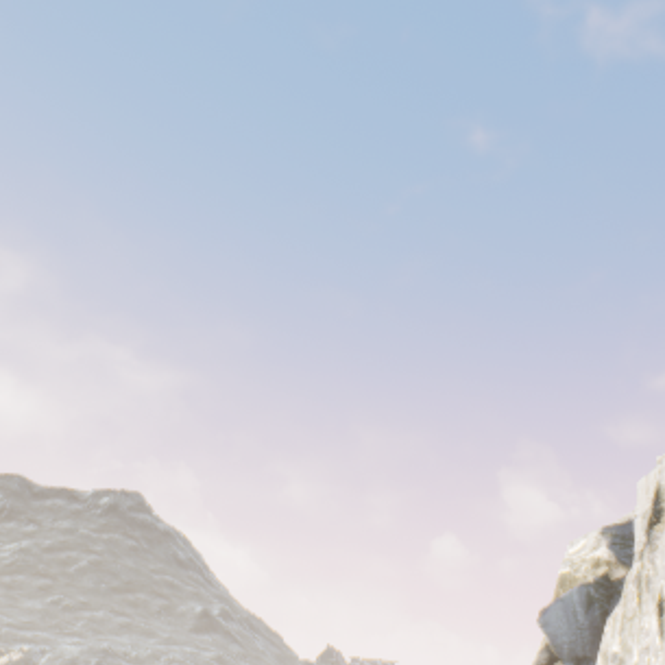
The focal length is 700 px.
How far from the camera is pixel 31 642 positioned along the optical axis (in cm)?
7616

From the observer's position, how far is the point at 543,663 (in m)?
29.4

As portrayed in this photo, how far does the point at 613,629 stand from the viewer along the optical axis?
23.1m

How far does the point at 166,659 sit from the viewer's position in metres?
80.9

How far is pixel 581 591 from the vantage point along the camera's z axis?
2655cm
